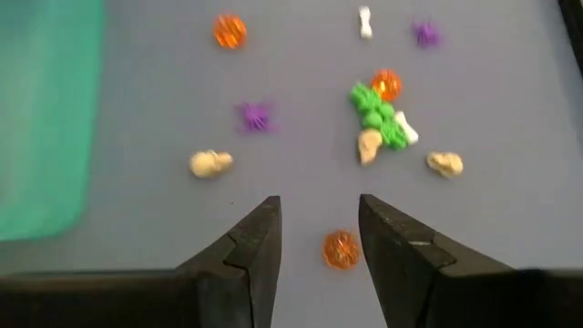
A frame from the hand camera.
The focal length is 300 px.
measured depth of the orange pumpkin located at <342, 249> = 18 cm.
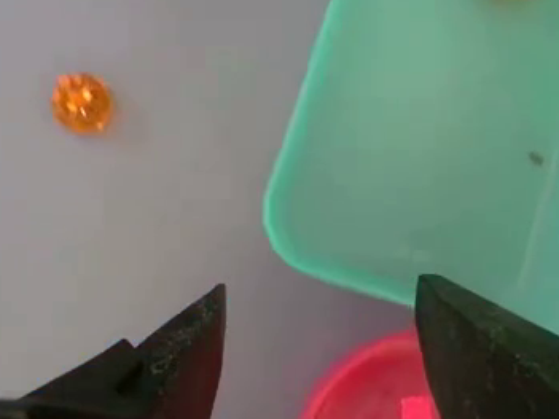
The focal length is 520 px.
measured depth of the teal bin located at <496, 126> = 23 cm.
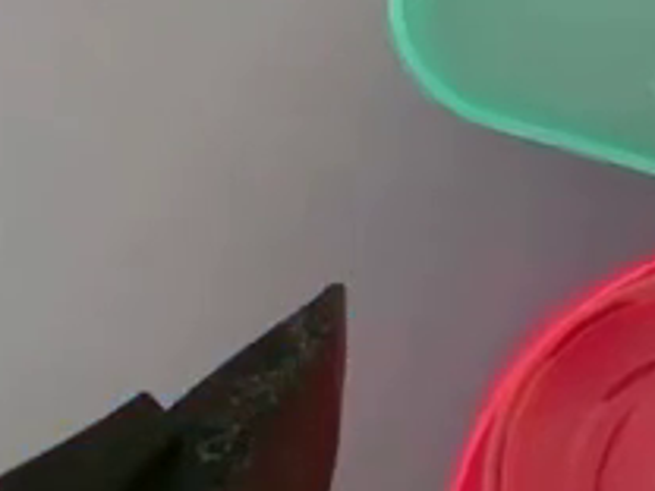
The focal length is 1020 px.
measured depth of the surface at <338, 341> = 10 cm.
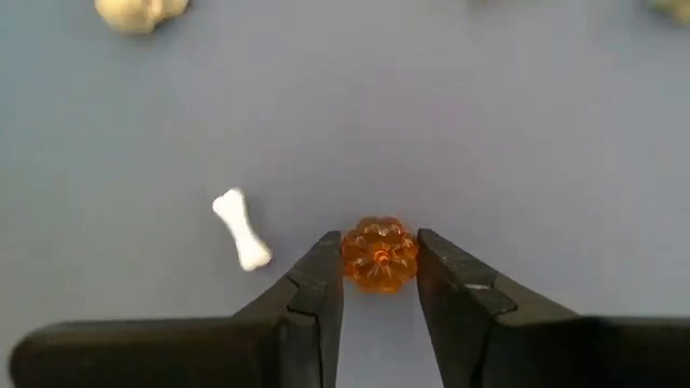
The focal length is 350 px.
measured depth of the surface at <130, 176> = 11 cm.
